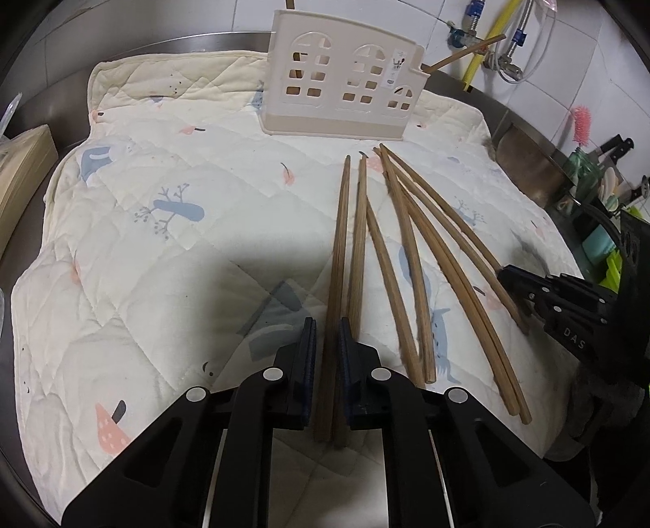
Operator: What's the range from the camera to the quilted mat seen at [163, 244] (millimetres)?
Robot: The z-distance from the camera to the quilted mat seen at [163, 244] is 138 millimetres.
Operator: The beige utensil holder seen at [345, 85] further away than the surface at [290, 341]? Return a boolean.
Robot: true
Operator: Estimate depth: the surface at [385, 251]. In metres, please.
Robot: The surface at [385, 251] appears at a camera distance of 0.171 metres.
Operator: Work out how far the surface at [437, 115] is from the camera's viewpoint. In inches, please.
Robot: The distance between the lens and the surface at [437, 115] is 15.2 inches.
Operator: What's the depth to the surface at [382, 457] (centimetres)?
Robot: From the lens, the surface at [382, 457] is about 9.5 centimetres away.
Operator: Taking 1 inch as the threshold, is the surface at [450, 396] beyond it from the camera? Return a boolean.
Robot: true
